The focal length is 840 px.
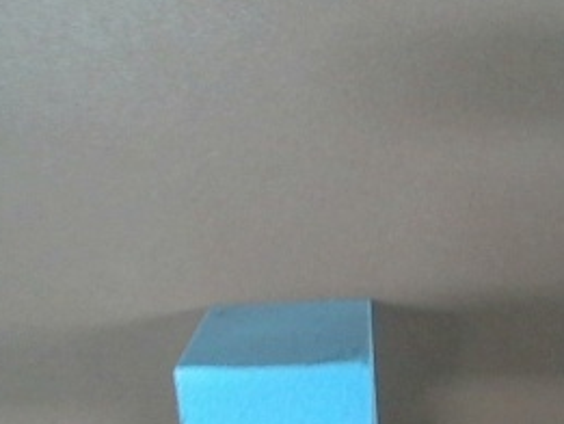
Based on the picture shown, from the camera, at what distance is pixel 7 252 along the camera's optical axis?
0.311m

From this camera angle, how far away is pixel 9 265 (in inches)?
12.28

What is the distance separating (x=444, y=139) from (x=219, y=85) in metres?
0.078

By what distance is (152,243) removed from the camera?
1.001 ft

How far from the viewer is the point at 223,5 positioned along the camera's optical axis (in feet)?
0.941

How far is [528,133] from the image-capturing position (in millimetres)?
283

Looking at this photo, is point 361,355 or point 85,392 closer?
point 361,355

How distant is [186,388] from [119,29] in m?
0.122

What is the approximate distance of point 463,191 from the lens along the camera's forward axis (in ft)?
0.950

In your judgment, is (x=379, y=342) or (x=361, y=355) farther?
(x=379, y=342)

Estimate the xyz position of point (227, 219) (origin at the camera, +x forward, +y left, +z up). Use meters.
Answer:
(0.301, 0.018, -0.003)

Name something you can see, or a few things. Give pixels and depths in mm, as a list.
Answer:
- block (282,418): 249 mm

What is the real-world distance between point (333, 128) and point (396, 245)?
46 mm

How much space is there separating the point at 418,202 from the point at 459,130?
28 millimetres

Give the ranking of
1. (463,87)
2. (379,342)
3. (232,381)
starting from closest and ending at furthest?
(232,381) < (463,87) < (379,342)

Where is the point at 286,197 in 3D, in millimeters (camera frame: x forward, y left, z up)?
(297, -2, 4)

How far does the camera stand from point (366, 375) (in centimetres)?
24.3

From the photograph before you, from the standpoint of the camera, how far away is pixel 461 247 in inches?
11.54
